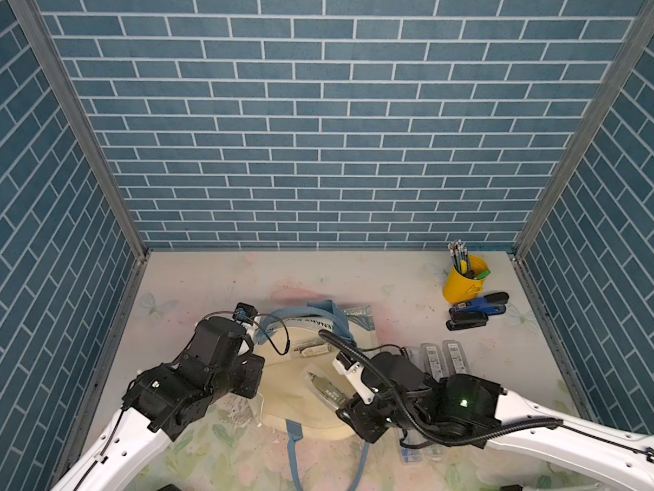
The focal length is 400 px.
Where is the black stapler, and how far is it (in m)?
(459, 320), 1.048 m
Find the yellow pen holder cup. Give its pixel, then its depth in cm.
(458, 289), 104.6 cm
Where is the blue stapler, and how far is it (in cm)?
(495, 303), 107.2 cm
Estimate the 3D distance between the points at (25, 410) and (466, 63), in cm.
115.2
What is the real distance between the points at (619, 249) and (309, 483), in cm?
83.4
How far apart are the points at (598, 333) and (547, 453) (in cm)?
63.5
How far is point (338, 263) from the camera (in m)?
1.231
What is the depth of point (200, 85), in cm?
89.7
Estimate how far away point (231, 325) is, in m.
0.577
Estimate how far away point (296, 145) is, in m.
1.010
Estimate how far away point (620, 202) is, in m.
0.880
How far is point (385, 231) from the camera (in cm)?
123.8
